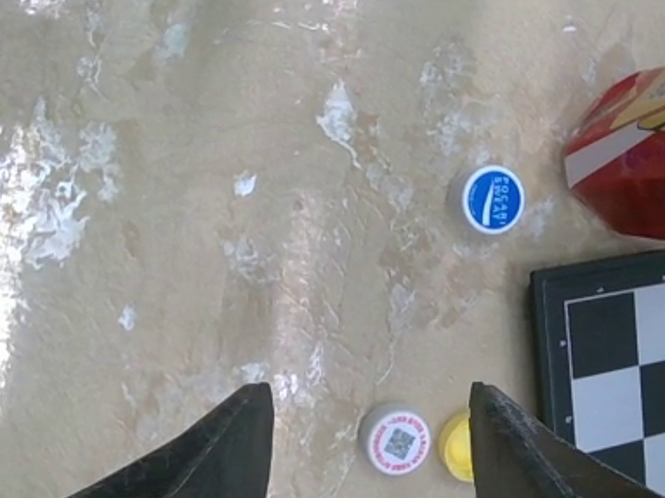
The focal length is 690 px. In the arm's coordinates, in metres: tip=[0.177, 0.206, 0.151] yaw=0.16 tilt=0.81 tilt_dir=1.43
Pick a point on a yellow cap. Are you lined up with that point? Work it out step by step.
Yellow cap: at (450, 455)
Going straight down, the gripper lands at: (271, 324)
Error right in the picture ≈ 0.079 m
Error up in the picture ≈ -0.062 m
Picture right, in the arm's axes = (cos(yaw), sin(yaw)) = (cos(0.16), sin(0.16)) = (0.987, 0.159)
Picture up, in the arm's axes = (-sin(yaw), cos(yaw)) = (-0.159, 0.987)
Move = error right × picture right + error up × picture up = 0.079 × (0.987, 0.159) + (-0.062) × (-0.159, 0.987) = (0.088, -0.049) m
New position = tip + move = (0.177, 0.206) + (0.088, -0.049) = (0.265, 0.157) m
Length of the move = √(0.088² + (-0.049)²) = 0.101 m
Lined up (within 0.02 m)? 0.101 ≥ 0.02, so no
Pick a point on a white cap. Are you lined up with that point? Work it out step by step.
White cap: at (395, 438)
Going straight down, the gripper lands at: (271, 324)
Error right in the picture ≈ 0.051 m
Error up in the picture ≈ -0.050 m
Picture right, in the arm's axes = (cos(yaw), sin(yaw)) = (cos(0.16), sin(0.16)) = (0.987, 0.159)
Picture up, in the arm's axes = (-sin(yaw), cos(yaw)) = (-0.159, 0.987)
Move = error right × picture right + error up × picture up = 0.051 × (0.987, 0.159) + (-0.050) × (-0.159, 0.987) = (0.058, -0.041) m
New position = tip + move = (0.177, 0.206) + (0.058, -0.041) = (0.235, 0.165) m
Length of the move = √(0.058² + (-0.041)²) = 0.071 m
Lined up (within 0.02 m)? 0.071 ≥ 0.02, so no
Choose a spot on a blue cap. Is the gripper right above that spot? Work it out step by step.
Blue cap: at (492, 202)
Going straight down, the gripper lands at: (271, 324)
Error right in the picture ≈ 0.091 m
Error up in the picture ≈ 0.051 m
Picture right, in the arm's axes = (cos(yaw), sin(yaw)) = (cos(0.16), sin(0.16)) = (0.987, 0.159)
Picture up, in the arm's axes = (-sin(yaw), cos(yaw)) = (-0.159, 0.987)
Move = error right × picture right + error up × picture up = 0.091 × (0.987, 0.159) + 0.051 × (-0.159, 0.987) = (0.082, 0.065) m
New position = tip + move = (0.177, 0.206) + (0.082, 0.065) = (0.259, 0.271) m
Length of the move = √(0.082² + 0.065²) = 0.105 m
Lined up (within 0.02 m)? 0.105 ≥ 0.02, so no
